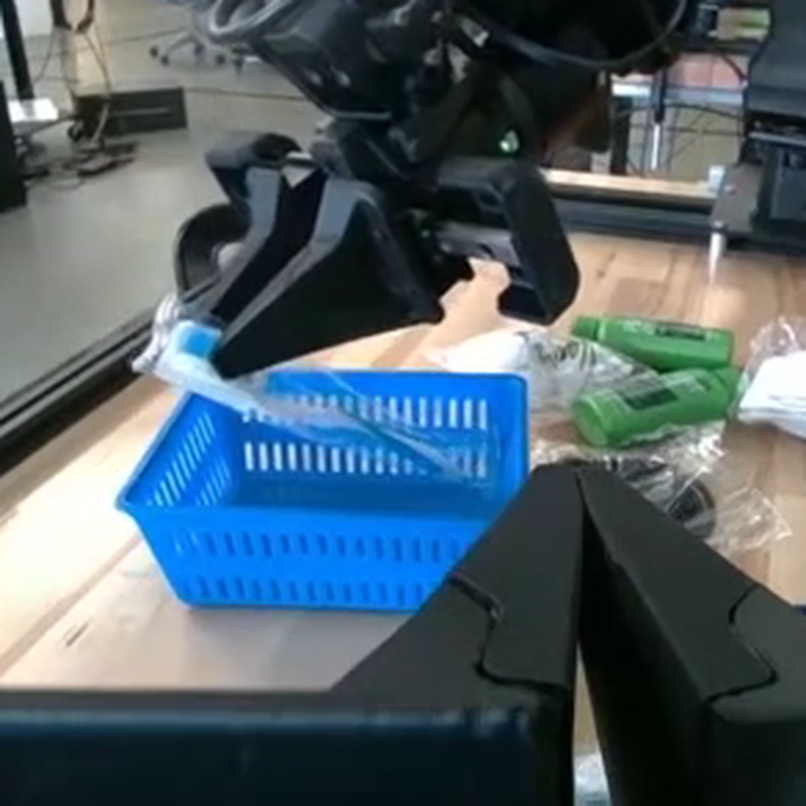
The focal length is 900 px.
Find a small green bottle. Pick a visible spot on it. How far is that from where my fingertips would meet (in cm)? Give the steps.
Where the fingertips would meet: pixel (574, 525), depth ≈ 11.0 cm
Small green bottle: pixel (666, 346), depth ≈ 52.8 cm
Ahead = object depth − fingertip depth = 52.8 − 11.0 = 41.8 cm
Right of the fingertips ≈ 9.3 cm
Down from the fingertips ≈ -3.2 cm
Distance = √(ahead² + right² + down²) = √(41.8² + 9.3² + (-3.2)²) = 42.9 cm
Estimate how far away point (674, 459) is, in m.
0.431
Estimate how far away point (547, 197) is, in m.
0.284
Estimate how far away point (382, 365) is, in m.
0.554
